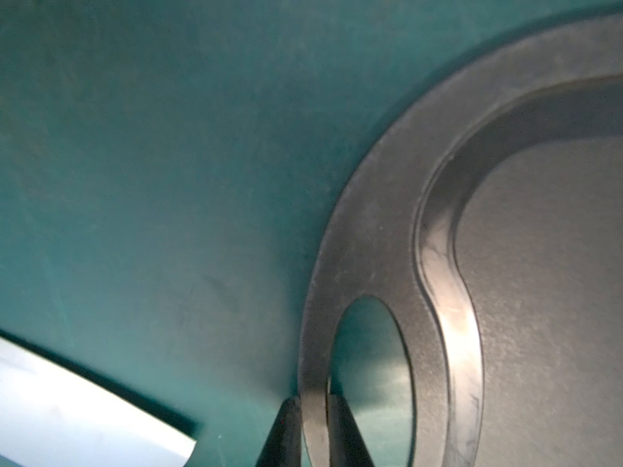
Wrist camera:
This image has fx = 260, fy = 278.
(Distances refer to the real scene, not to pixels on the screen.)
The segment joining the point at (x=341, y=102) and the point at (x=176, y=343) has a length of 8.9cm.
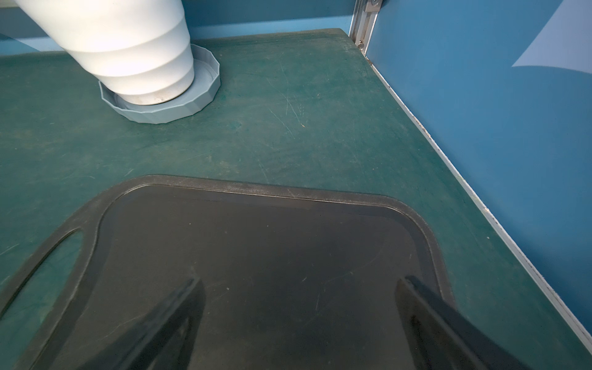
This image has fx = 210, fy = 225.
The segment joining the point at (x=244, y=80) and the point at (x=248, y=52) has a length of 7.8cm.
